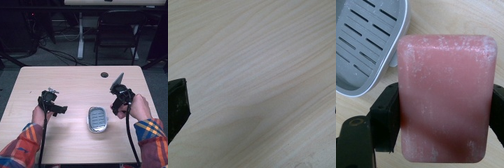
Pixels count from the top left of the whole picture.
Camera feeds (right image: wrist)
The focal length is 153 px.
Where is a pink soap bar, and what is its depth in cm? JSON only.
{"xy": [446, 94], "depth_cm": 7.9}
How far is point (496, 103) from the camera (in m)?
0.08
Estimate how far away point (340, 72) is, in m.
0.17
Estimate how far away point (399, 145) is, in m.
0.24
